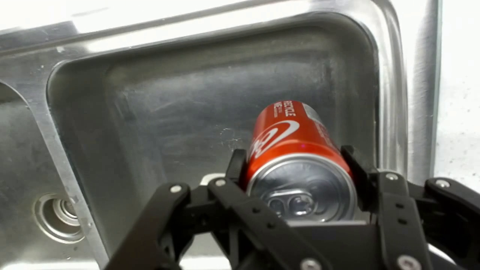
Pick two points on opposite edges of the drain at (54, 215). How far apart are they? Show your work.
True size ≈ 11.2 cm
Endpoints: (45, 195), (67, 243)
Apparent size = √((67 − 45)² + (243 − 195)²) = 53 px
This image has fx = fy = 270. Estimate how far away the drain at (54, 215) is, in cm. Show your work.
Distance from the camera = focal length × true size / apparent size = 270 × 11.2 / 53 = 57.1 cm
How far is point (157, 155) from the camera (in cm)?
46.2
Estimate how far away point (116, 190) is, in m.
0.415
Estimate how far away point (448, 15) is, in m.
0.229
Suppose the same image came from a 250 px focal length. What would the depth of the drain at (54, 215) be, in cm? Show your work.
Distance from the camera = focal length × true size / apparent size = 250 × 11.2 / 53 = 52.8 cm
